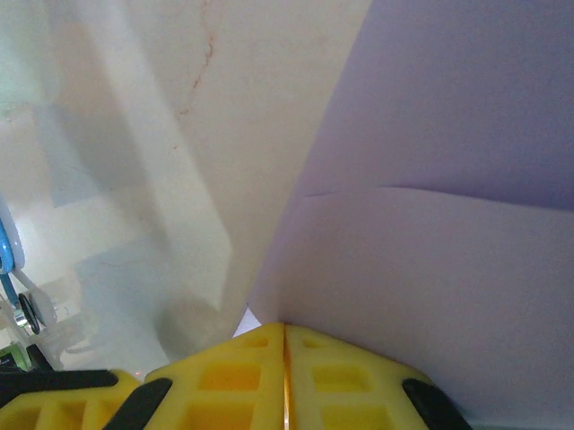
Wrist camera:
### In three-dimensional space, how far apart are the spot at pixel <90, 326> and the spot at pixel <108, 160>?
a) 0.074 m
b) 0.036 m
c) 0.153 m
c)

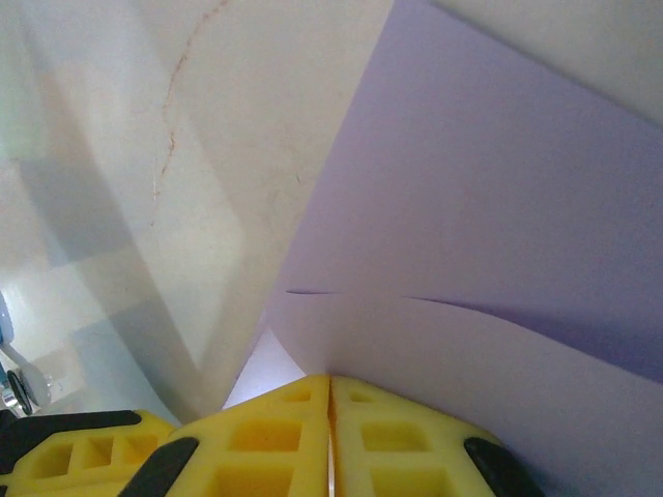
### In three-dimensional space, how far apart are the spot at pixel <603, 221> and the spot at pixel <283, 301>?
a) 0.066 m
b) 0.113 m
a)

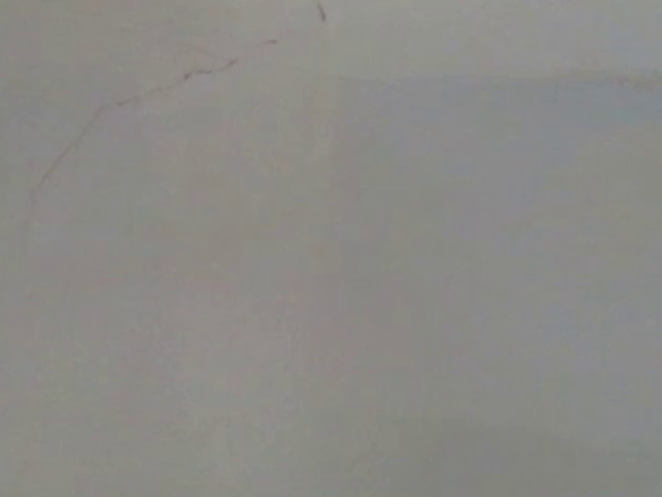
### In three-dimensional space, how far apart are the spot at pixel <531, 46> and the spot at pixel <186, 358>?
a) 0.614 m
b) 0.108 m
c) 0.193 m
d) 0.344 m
c)

